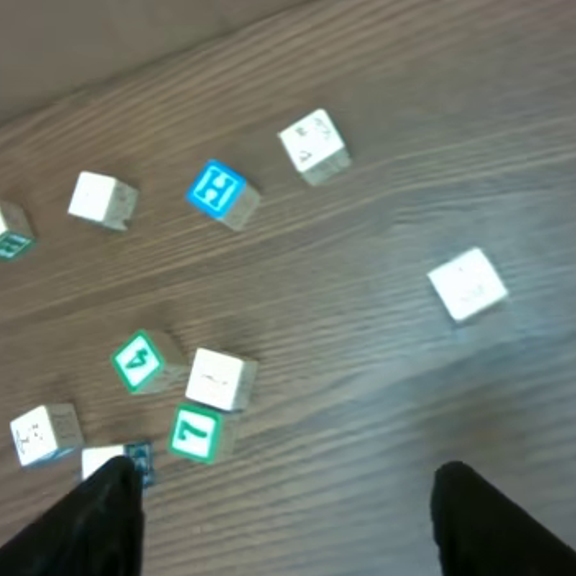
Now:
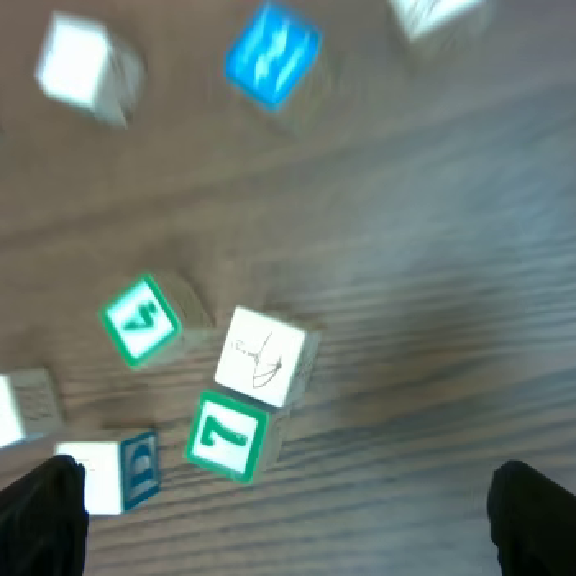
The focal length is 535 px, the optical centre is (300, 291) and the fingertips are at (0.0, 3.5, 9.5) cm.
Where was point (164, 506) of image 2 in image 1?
[157, 496]
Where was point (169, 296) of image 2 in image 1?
[156, 343]
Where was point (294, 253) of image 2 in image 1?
[238, 311]
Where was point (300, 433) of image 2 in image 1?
[247, 432]
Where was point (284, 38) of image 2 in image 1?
[223, 176]
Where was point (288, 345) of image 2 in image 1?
[231, 368]
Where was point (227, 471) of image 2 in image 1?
[196, 458]
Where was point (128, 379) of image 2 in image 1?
[130, 407]
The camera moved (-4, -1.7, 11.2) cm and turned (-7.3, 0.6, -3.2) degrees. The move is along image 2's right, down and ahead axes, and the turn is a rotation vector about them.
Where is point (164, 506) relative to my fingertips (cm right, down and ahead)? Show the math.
In image 1: (157, 496)
Lens distortion: small
Corrected for the turn = (157, 496) rotated by (7.3, -0.6, 3.2) degrees = (148, 414)
Disparity in y = 414 - 506 = -92 px
Pixels from centre = 414 - 291 = 123 px
Depth = (focal length * move down - pixels from centre * move ahead) / disparity = (535 * (-1.7) - 123 * 11.2) / (-92) = (-909.5 - 1377.6) / (-92) = -2287.1 / (-92) = 24.9 cm
Right of the camera = (x - centre x) * depth / focal length = (164 - 300) * 24.9 / 535 = -6.3 cm
Down from the camera = (y - centre y) * depth / focal length = (506 - 291) * 24.9 / 535 = 10.0 cm
Offset = (right, down, depth) - fingertips = (-6.3, 10.0, 24.9) - (0.0, 3.5, 9.5) = (-6.3, 6.5, 15.4) cm
Is that point where the fingertips would close? no
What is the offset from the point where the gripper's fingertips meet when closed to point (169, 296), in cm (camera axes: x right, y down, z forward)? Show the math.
In image 1: (156, 343)
Lens distortion: small
Corrected for the turn = (156, 343) rotated by (7.3, -0.6, 3.2) degrees = (150, 266)
Disparity in y = 266 - 296 = -30 px
Pixels from centre = 266 - 291 = -25 px
Depth = (focal length * move down - pixels from centre * move ahead) / disparity = (535 * (-1.7) - (-25) * 11.2) / (-30) = (-909.5 - (-280)) / (-30) = -629.5 / (-30) = 21.0 cm
Right of the camera = (x - centre x) * depth / focal length = (169 - 300) * 21.0 / 535 = -5.1 cm
Down from the camera = (y - centre y) * depth / focal length = (296 - 291) * 21.0 / 535 = 0.2 cm
Offset = (right, down, depth) - fingertips = (-5.1, 0.2, 21.0) - (0.0, 3.5, 9.5) = (-5.1, -3.3, 11.5) cm
Is that point where the fingertips would close? no
